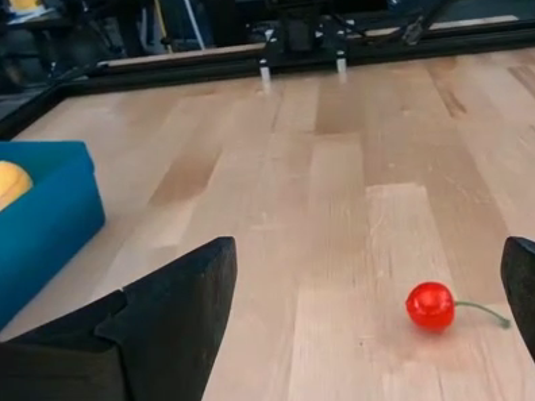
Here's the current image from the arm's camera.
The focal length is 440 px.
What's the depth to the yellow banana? 32.1cm
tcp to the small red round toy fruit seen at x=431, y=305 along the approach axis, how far 9.5cm
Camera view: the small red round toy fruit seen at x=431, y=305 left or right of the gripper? right
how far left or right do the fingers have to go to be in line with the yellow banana 24.9cm left
